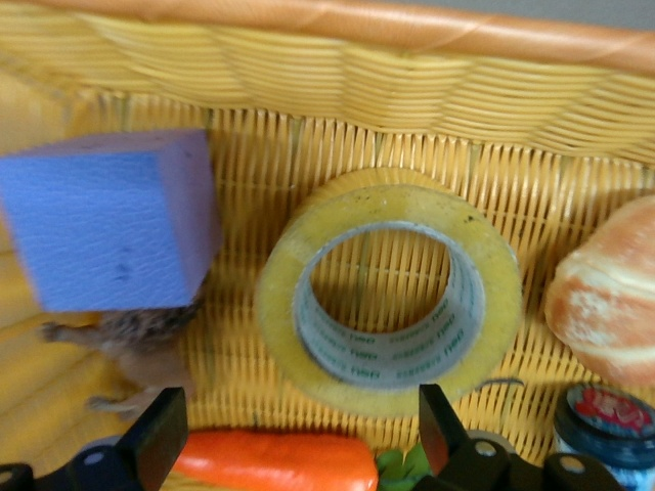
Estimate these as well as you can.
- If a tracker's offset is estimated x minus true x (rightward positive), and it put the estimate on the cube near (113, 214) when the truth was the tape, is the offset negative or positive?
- negative
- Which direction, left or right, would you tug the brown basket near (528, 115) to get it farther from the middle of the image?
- right
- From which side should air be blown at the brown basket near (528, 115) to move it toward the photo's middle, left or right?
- right
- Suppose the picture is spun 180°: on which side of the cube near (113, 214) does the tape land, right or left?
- left
